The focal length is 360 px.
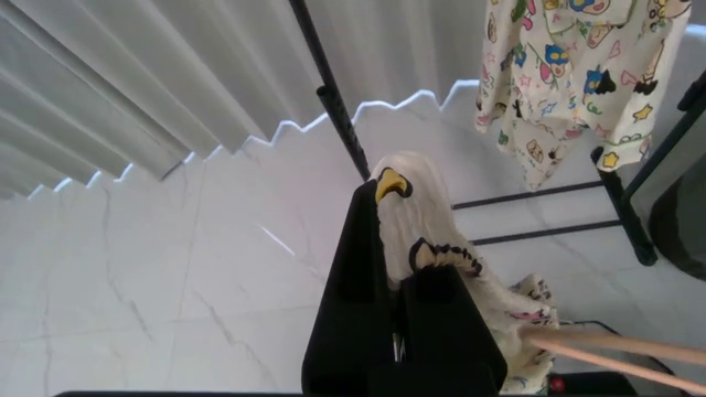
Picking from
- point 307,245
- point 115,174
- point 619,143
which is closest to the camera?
point 619,143

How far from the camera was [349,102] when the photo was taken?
151.3 centimetres

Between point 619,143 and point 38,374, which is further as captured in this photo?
point 38,374

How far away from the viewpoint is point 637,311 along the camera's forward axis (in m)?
0.976

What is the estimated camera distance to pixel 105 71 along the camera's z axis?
1213 mm

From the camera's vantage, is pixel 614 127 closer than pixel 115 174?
Yes

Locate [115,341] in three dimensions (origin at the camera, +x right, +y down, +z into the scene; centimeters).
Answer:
(-90.9, 54.0, 135.4)

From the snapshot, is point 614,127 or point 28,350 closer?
point 614,127

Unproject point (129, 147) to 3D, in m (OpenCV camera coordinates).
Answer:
(-0.961, -0.231, 1.529)

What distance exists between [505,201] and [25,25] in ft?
5.291

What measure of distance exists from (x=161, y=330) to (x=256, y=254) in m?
0.449

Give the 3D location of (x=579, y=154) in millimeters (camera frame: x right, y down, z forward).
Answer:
(774, -156, 1210)

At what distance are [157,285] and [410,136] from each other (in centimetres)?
117.7

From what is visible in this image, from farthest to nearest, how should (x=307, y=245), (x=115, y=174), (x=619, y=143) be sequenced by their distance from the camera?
(x=115, y=174)
(x=307, y=245)
(x=619, y=143)

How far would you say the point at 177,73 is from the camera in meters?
1.257

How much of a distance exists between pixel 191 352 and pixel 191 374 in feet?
0.239

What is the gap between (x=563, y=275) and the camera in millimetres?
1065

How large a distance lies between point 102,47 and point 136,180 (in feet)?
2.415

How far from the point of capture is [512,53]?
0.659 metres

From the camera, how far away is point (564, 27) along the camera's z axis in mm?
489

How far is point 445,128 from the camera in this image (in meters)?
1.397

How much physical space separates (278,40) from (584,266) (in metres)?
1.219

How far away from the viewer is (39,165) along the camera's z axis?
5.559ft
